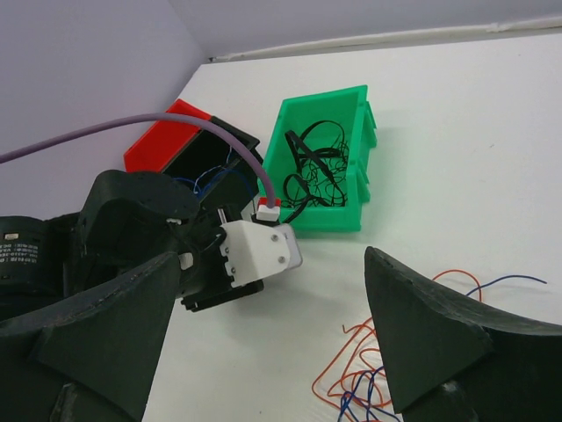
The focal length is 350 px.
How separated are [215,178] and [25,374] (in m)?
0.41

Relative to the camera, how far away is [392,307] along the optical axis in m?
0.11

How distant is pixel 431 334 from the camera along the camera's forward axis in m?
0.08

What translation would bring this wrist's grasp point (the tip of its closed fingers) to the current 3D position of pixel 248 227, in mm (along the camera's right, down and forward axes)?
(-24, -7, 152)

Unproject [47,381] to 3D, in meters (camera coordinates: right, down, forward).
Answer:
(-0.046, 0.033, 0.067)

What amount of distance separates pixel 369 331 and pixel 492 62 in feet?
1.29

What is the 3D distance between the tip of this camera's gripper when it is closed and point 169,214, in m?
0.11

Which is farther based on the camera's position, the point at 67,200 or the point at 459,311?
the point at 67,200

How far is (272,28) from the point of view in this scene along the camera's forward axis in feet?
2.27

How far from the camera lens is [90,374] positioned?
0.08 metres

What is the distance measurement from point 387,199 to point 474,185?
0.313 feet

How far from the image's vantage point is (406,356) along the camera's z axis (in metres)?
0.10

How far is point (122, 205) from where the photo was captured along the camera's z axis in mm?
218

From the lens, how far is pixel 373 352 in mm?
340

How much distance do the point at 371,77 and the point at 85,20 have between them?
51.2cm

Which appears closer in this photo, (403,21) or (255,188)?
(255,188)

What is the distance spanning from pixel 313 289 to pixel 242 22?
0.58m

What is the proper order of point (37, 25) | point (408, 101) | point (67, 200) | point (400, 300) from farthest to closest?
1. point (67, 200)
2. point (37, 25)
3. point (408, 101)
4. point (400, 300)

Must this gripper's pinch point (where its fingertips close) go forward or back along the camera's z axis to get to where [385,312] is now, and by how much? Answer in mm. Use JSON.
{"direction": "back", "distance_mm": 29}

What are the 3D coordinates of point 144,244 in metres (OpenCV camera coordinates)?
(-0.096, 0.022, 0.240)

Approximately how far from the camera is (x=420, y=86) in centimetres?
49.6

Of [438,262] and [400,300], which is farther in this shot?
[438,262]

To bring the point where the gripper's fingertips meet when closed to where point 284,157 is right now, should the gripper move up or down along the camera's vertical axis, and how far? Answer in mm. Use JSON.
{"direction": "up", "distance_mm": 92}

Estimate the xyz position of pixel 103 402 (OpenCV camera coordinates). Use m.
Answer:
(-0.045, 0.048, 0.086)

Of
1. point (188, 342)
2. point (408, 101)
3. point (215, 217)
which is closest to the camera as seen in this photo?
point (215, 217)

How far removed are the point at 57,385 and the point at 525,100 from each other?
512mm

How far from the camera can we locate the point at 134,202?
221 mm
